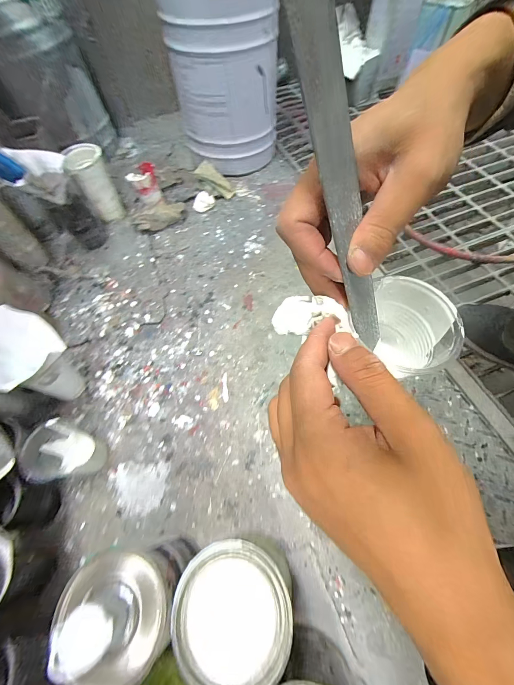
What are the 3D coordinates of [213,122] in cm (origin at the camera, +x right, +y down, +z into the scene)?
(-10.7, -54.1, 69.2)

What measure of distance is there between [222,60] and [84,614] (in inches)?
34.94

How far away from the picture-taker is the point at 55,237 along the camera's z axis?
0.716m

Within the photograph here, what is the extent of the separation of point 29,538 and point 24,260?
52.0cm

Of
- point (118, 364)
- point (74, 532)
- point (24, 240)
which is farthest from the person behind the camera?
point (24, 240)

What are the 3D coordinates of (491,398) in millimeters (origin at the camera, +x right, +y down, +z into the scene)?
(383, 92, 462)

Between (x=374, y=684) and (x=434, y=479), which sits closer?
(x=434, y=479)

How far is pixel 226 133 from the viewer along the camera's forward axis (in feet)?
2.318

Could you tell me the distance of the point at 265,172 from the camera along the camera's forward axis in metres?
0.802

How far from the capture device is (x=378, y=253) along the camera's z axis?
16.0cm

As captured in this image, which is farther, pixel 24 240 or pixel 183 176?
pixel 183 176

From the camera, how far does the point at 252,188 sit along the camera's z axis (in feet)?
2.529

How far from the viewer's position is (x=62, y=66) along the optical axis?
2.228ft

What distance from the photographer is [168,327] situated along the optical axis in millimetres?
567

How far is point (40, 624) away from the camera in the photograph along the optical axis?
1.089 feet

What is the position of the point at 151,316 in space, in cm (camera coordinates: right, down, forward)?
(-21.4, -5.3, 57.6)

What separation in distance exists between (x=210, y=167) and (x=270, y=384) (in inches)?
24.37

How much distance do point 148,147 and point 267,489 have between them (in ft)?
3.391

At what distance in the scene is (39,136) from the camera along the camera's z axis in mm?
613

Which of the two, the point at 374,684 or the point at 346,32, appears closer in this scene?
the point at 374,684

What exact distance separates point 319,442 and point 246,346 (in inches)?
16.53

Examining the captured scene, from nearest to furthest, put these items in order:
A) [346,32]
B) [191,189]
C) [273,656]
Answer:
1. [273,656]
2. [191,189]
3. [346,32]

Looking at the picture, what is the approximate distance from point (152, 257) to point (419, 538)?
0.683 metres
